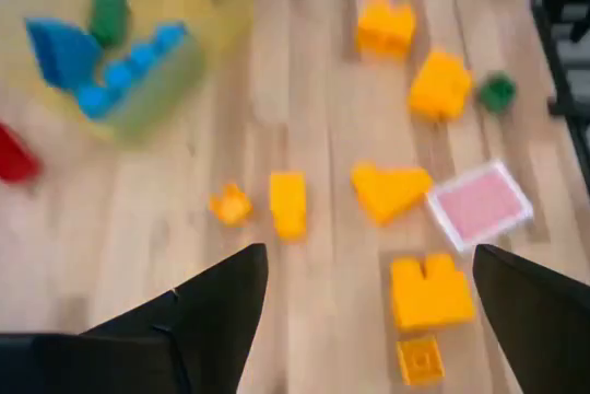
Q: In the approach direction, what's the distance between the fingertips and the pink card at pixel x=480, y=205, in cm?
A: approx. 23.1cm
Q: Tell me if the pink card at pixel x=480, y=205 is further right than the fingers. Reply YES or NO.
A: YES
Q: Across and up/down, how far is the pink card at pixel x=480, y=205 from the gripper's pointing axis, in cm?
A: 12.4cm to the right, 6.8cm down
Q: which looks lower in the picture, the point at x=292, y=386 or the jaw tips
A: the point at x=292, y=386
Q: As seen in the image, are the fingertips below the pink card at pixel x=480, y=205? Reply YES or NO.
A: YES
